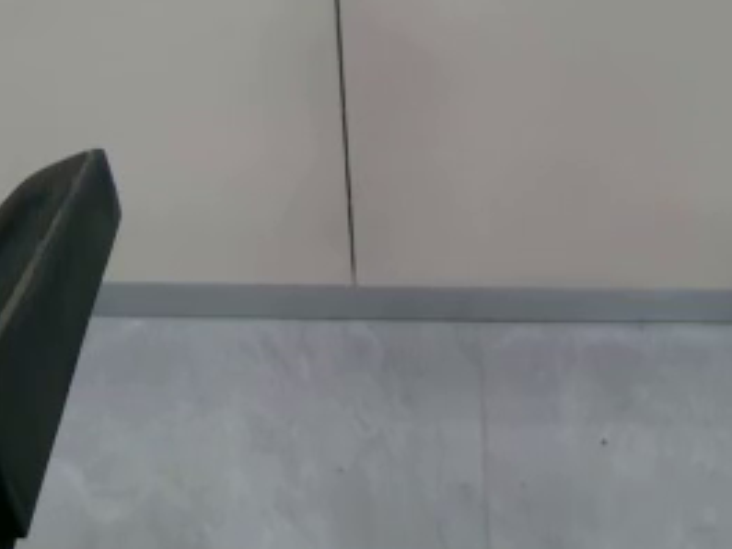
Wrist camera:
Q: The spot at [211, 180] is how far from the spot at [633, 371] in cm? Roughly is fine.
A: 47
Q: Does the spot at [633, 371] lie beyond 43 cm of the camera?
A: Yes
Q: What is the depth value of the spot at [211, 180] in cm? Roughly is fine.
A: 76
